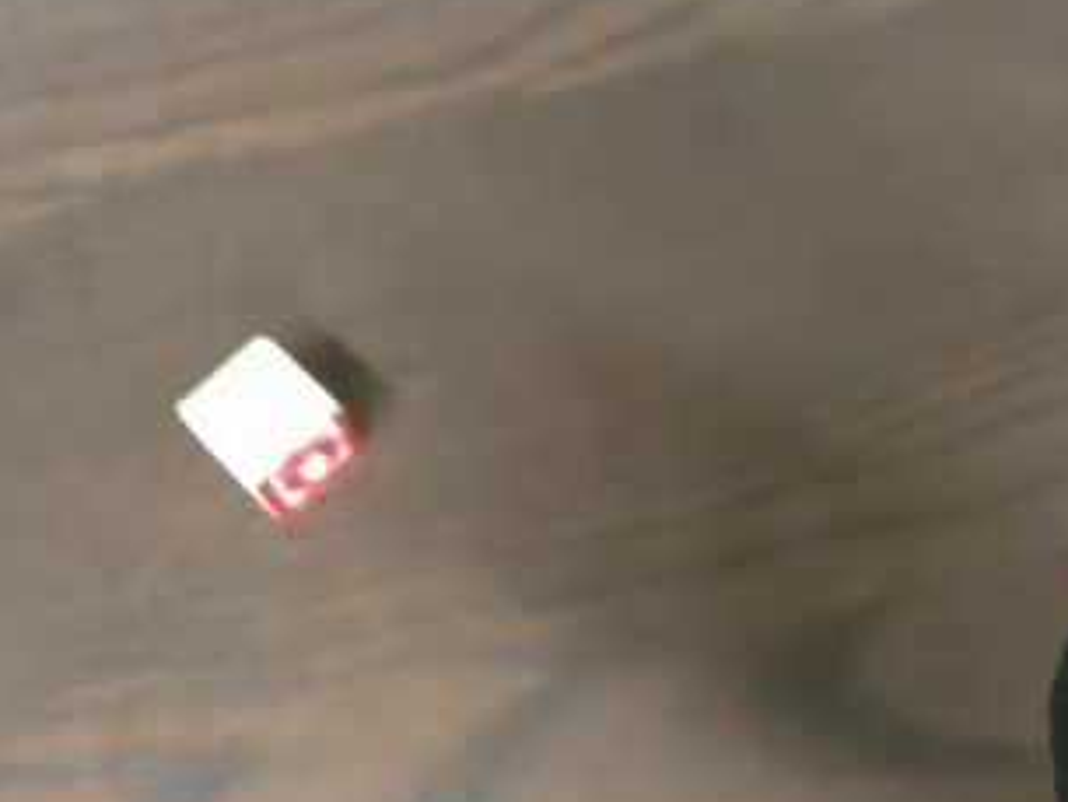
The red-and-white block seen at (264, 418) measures 4.0 cm across.
